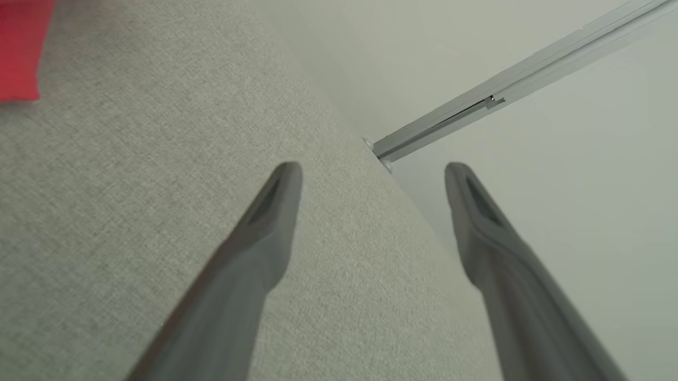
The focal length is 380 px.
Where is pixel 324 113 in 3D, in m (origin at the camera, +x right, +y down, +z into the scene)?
(-0.014, -0.076, 0.376)

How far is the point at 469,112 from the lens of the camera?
0.689 m

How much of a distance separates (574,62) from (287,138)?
0.558 m

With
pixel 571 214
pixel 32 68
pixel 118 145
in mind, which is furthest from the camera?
pixel 571 214

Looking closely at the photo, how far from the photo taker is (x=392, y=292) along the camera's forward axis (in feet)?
1.060

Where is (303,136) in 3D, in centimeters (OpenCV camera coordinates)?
(-2.9, -4.5, 32.1)

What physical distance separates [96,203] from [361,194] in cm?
21.8

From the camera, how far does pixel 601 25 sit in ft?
1.790

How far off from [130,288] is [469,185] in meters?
0.151

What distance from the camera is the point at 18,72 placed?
0.154 m

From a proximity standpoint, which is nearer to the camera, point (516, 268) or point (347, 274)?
point (516, 268)

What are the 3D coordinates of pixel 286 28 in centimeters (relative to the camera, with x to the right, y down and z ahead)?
(-9.4, -28.8, 66.0)

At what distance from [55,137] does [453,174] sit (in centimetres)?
17.1

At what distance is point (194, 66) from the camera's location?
10.03 inches

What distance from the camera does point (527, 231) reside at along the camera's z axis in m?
0.812

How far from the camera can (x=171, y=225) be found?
0.650 feet

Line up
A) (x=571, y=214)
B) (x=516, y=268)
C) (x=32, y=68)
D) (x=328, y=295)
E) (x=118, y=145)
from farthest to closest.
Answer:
(x=571, y=214)
(x=328, y=295)
(x=118, y=145)
(x=32, y=68)
(x=516, y=268)

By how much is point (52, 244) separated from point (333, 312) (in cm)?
15.7

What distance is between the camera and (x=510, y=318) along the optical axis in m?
0.066

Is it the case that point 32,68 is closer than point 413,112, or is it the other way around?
point 32,68

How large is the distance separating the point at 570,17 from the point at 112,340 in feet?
2.271

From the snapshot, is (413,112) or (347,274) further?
(413,112)

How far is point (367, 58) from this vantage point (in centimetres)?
65.9
